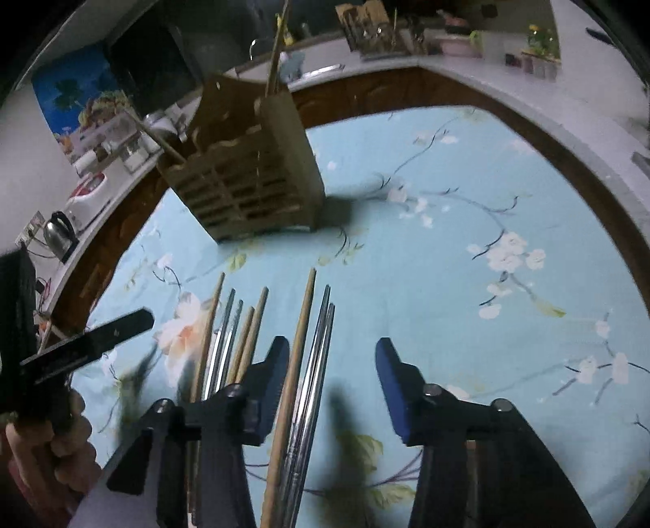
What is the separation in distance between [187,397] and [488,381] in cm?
22.6

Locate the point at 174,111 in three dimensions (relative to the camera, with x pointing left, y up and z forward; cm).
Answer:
(121.4, 130.3, 133.2)

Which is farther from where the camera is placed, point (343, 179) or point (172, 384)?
point (343, 179)

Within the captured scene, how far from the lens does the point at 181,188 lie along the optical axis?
22.5 centimetres

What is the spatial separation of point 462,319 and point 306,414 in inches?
4.69

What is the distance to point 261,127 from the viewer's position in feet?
0.536

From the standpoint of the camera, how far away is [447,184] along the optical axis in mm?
232

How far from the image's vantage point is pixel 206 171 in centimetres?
20.4

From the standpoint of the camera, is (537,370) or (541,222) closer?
(537,370)

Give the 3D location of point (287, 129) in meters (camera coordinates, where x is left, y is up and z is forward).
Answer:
(0.037, 0.129, 0.186)

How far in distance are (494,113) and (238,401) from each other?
618 mm

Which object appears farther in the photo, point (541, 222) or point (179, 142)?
point (179, 142)

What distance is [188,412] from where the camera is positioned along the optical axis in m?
0.067

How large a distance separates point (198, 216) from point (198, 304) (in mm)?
104

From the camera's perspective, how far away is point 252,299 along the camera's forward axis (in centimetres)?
21.6

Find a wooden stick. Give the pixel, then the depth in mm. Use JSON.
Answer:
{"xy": [299, 349], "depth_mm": 171}

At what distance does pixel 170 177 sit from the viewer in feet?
0.697

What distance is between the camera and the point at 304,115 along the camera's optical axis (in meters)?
1.016
